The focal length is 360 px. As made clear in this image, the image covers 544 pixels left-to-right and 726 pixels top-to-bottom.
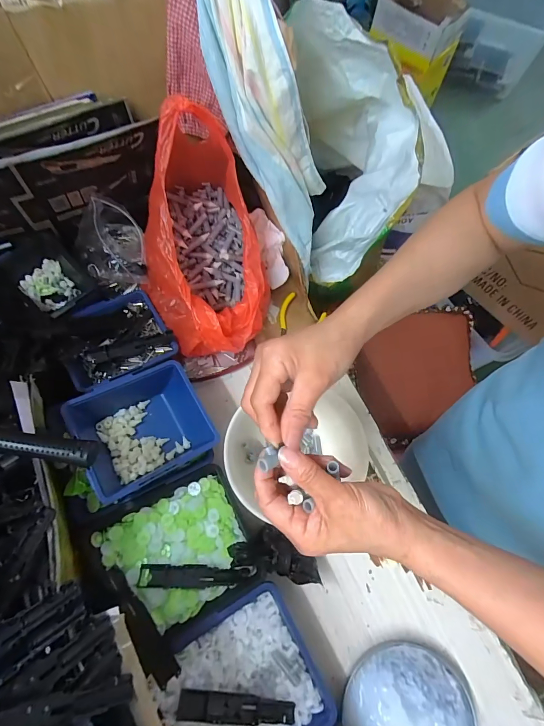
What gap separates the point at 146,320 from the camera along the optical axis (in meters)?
0.53

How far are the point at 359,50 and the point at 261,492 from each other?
0.75 metres

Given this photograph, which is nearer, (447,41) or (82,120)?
(82,120)

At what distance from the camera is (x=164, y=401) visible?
47.4cm

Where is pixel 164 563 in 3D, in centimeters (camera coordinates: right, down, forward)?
(-12.0, 22.4, 40.1)

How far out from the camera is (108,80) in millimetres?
453

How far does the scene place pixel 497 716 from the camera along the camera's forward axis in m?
0.41

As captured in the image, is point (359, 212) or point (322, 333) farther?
point (359, 212)

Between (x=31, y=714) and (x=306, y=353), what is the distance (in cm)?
32.9

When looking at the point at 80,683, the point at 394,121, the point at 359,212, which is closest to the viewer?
the point at 80,683

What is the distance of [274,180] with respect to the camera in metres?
0.47

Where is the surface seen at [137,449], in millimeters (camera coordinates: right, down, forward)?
(-167, 107, 442)

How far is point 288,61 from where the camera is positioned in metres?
0.39

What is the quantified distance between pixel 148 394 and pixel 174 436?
2.53 inches

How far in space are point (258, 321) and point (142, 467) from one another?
248 mm

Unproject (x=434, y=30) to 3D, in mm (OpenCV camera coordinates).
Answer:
(603, -1231, 1326)

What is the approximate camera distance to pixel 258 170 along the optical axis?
471 millimetres

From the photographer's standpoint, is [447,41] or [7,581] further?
[447,41]

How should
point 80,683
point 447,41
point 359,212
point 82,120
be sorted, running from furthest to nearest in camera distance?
point 447,41
point 359,212
point 82,120
point 80,683

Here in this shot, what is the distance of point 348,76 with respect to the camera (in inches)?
25.58

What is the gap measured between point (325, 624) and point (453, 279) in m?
0.42

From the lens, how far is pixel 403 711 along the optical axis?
15.31 inches

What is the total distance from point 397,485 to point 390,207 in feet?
1.37
